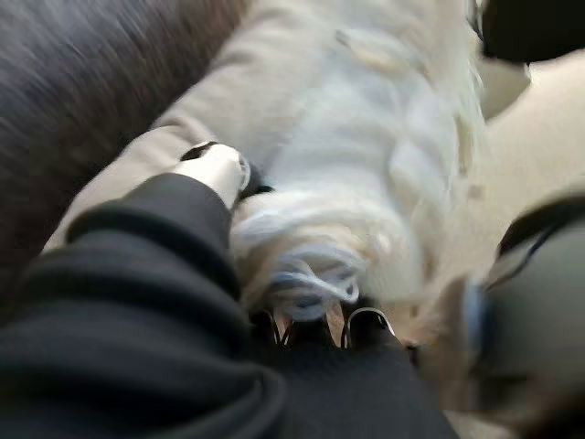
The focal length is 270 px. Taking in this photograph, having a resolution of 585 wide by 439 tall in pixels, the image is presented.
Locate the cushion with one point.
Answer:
(366, 155)

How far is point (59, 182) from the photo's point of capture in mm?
115

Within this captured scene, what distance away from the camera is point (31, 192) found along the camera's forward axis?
108 millimetres

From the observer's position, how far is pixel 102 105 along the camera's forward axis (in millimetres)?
125

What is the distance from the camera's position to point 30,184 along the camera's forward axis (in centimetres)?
10.8

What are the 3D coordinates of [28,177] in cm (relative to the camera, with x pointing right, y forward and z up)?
(-9.6, 10.8, 1.8)

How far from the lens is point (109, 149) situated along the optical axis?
0.418ft

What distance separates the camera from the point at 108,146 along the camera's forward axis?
5.01 inches

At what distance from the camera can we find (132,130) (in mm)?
134

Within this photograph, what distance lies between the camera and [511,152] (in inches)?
19.31
